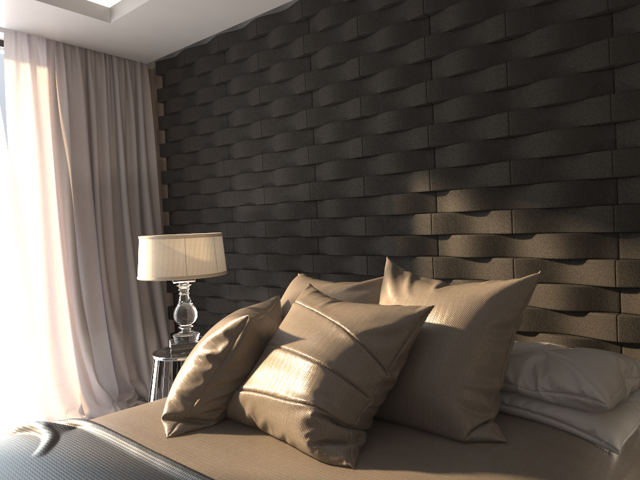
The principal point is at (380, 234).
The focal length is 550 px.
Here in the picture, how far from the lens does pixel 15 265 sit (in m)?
3.33

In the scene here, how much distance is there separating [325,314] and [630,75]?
1.36 meters

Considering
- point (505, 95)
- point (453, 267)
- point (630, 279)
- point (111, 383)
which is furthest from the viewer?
point (111, 383)

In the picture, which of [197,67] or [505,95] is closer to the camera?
[505,95]

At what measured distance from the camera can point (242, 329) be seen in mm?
1757

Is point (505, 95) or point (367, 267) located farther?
point (367, 267)

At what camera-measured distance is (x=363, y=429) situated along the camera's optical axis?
5.28 feet

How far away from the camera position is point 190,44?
386 cm

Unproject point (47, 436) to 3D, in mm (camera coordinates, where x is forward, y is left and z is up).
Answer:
(1710, 1037, -628)

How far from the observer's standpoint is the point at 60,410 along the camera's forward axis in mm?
3494

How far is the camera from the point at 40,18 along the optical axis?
3.14 metres

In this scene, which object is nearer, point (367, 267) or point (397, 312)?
point (397, 312)

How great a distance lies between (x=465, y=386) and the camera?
1.63 m

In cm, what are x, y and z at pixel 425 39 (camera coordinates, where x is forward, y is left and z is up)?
(247, -21, 88)

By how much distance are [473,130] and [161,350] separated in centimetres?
203

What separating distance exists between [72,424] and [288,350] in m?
0.81

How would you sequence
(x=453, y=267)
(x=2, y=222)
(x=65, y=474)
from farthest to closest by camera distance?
1. (x=2, y=222)
2. (x=453, y=267)
3. (x=65, y=474)

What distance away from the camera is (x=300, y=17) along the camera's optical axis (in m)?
3.00

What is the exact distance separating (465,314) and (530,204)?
0.72 metres

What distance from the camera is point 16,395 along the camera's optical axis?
3334 mm

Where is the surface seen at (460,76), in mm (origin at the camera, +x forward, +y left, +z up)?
(2403, -352, 690)

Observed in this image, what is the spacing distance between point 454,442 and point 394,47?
1820 mm

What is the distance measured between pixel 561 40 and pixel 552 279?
912mm
